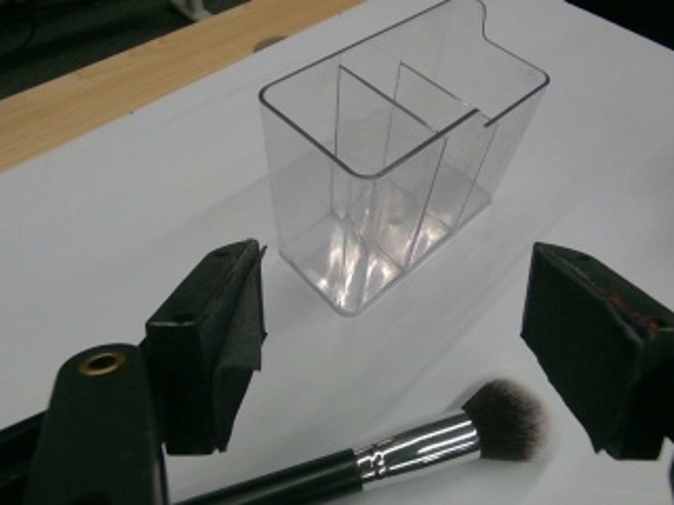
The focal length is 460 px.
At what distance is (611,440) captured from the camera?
0.074 metres

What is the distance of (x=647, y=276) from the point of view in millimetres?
393

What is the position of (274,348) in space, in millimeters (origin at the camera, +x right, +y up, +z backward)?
(-45, -69, -331)

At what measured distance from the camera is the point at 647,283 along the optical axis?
0.390m

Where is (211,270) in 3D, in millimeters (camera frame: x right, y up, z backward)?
(-24, -3, -87)

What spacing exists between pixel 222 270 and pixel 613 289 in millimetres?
71

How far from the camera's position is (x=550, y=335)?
0.092m

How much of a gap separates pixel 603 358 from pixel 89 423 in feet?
0.256

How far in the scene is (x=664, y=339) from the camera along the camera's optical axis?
2.61 inches

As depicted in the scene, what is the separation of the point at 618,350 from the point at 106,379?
0.078m

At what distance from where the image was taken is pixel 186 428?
0.247 feet

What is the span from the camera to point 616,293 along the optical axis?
77 mm

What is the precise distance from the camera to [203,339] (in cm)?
7.1

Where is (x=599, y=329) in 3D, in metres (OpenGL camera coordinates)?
(0.045, -0.013, -0.077)

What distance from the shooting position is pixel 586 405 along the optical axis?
0.081 metres
